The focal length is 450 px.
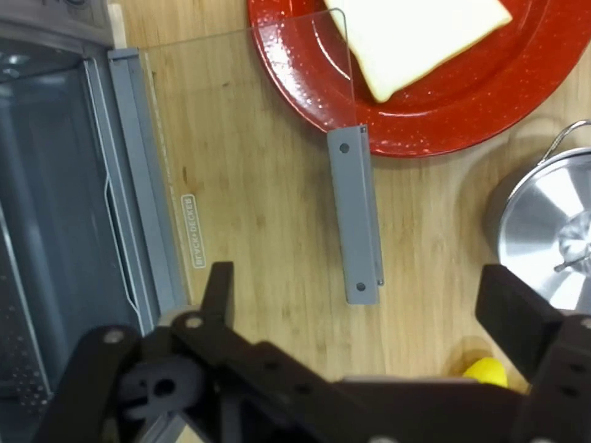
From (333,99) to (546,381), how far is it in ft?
1.031

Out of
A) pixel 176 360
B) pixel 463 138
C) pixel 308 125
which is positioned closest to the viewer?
pixel 176 360

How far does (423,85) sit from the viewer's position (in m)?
0.369

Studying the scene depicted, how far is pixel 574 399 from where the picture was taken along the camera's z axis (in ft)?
0.275

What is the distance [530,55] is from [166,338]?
0.351 m

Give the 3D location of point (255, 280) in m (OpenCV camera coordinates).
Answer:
(-0.038, 0.056, 0.428)

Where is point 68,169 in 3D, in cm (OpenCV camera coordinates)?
(-18.3, -4.2, 35.7)

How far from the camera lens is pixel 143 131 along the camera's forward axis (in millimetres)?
350

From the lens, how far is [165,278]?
0.374 metres

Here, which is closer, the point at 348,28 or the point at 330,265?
the point at 348,28

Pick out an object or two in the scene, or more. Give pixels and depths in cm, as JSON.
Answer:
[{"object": "metal pot", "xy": [577, 215], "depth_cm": 32.3}]

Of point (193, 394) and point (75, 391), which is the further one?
point (193, 394)

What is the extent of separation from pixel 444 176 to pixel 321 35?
0.506 ft

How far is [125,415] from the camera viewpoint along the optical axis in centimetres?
9.8

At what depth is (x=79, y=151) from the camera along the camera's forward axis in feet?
1.139

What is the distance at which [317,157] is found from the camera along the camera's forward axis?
15.66 inches

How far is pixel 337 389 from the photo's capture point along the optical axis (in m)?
0.085
